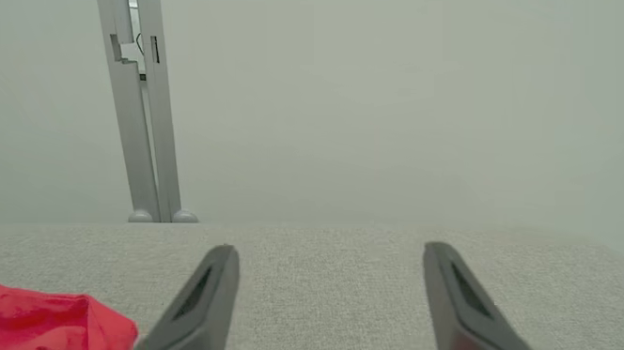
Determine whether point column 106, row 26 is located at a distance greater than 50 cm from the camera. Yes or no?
Yes.

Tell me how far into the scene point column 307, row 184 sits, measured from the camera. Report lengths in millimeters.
735 mm from the camera.

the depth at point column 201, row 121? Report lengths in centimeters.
Roughly 69.0 cm.

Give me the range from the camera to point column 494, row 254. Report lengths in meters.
About 0.403 m.

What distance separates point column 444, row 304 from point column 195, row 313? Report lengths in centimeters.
Best guess: 4.8 cm.

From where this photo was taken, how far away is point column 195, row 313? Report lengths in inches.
Depth: 3.4 in.

